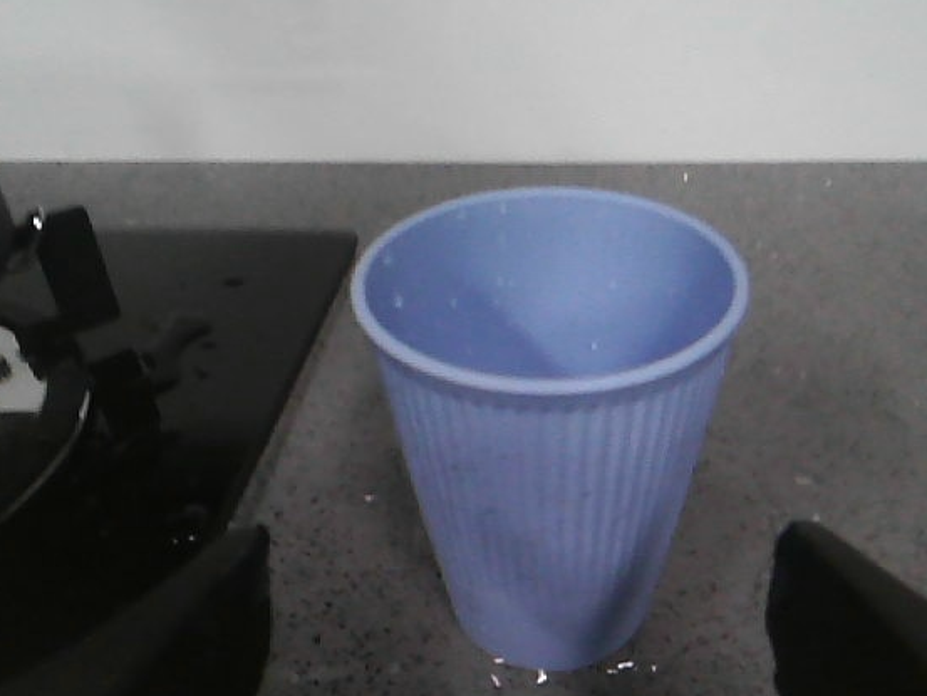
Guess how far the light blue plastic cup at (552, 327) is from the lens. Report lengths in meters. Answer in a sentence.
The camera sees the light blue plastic cup at (552, 327) at a depth of 0.216 meters.
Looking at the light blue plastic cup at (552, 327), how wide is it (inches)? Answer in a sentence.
From the image, the width of the light blue plastic cup at (552, 327) is estimated at 2.8 inches.
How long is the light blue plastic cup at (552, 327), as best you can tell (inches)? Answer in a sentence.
The real-world length of the light blue plastic cup at (552, 327) comes to approximately 4.2 inches.
